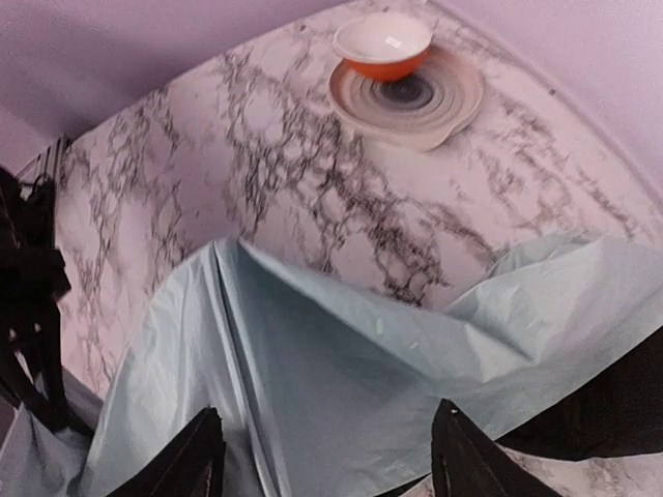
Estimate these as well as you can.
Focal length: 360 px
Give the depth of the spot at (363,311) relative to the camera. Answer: roughly 15.9cm
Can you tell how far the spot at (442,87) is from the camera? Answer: roughly 39.2cm
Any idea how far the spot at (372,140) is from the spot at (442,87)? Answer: roughly 11.9cm
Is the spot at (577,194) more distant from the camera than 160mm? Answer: yes
